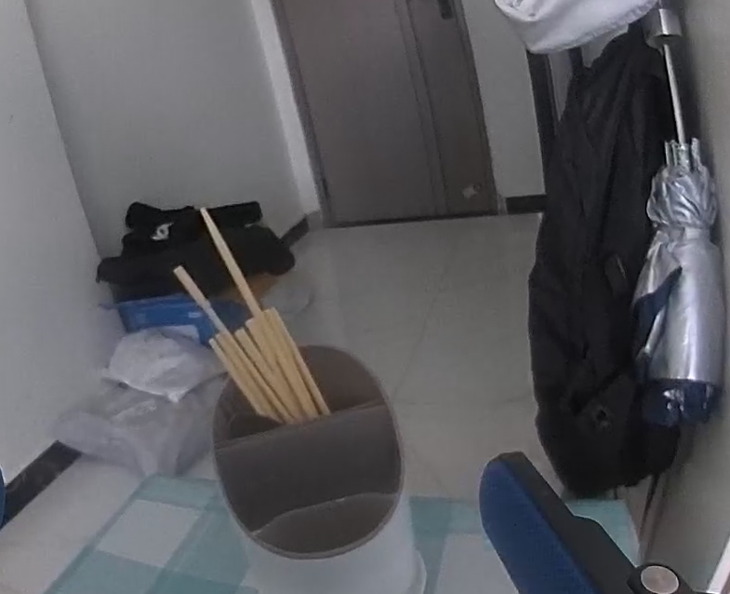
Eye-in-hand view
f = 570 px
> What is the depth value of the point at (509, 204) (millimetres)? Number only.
2560
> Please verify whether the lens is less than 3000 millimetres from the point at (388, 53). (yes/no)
yes
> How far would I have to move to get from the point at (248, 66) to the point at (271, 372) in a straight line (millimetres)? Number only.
2258
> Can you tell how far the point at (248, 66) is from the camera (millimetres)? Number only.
2315
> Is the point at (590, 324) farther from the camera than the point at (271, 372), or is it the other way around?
point at (590, 324)
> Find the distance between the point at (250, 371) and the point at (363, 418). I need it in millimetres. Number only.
77
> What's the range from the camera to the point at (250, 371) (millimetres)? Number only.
356
